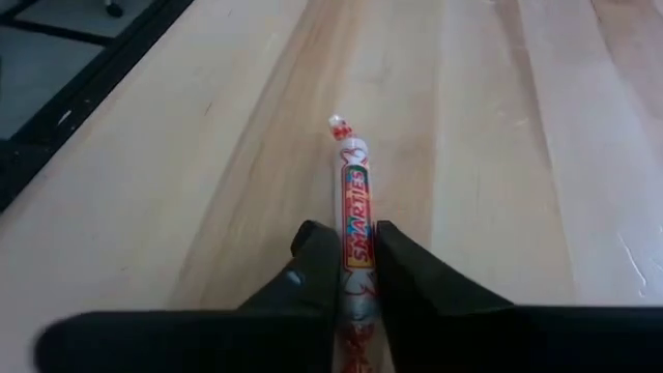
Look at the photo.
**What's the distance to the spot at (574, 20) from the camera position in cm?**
about 14.2 cm

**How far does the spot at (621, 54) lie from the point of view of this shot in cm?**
about 13.0 cm

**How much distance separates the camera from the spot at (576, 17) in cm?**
about 14.3 cm

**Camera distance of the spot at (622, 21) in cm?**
about 14.2 cm

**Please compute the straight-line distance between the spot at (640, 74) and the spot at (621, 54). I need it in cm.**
about 1.2 cm

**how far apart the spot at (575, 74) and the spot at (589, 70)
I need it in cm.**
about 0.6 cm

